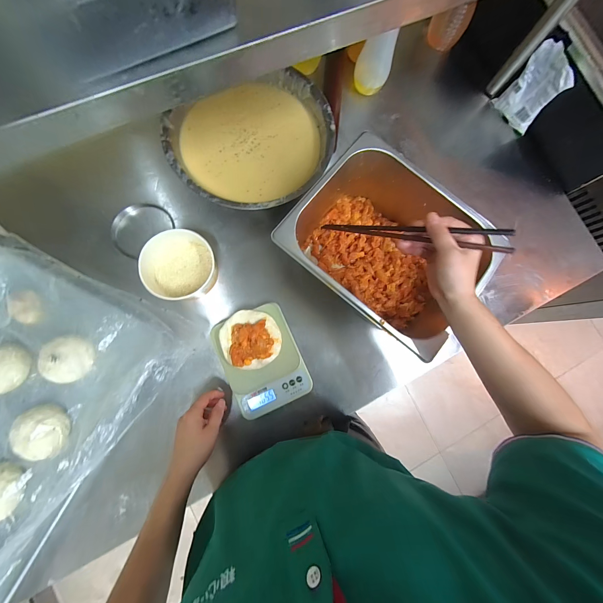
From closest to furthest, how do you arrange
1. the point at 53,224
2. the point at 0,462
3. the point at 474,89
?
the point at 0,462, the point at 53,224, the point at 474,89

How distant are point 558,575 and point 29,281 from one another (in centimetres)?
76.2

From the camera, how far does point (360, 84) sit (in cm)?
62.0

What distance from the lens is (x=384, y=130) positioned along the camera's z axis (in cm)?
62.2

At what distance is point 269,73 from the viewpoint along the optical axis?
54.3 cm

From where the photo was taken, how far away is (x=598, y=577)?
0.156 m

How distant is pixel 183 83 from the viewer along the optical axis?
1.639ft

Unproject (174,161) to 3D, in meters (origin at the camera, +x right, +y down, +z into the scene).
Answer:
(-0.235, -0.260, 0.482)

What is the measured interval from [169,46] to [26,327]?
0.499m

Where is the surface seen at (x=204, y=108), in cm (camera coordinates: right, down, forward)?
(-19.6, -39.0, 52.7)

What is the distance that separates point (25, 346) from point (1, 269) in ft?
0.474

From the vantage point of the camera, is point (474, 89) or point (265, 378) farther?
point (474, 89)

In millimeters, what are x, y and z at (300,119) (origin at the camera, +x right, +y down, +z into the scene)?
(-3, -383, 546)

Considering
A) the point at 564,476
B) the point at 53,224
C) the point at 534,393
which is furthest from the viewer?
the point at 53,224

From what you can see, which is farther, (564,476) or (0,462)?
(0,462)

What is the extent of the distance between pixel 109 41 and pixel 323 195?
0.349 metres

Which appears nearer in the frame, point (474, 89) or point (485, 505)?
point (485, 505)

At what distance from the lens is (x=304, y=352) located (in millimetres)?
540

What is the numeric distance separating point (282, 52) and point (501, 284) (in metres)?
0.682

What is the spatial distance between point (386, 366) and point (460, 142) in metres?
0.698

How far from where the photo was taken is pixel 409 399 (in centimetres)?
133.9

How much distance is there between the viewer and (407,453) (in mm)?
1270

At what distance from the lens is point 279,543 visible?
0.202 meters
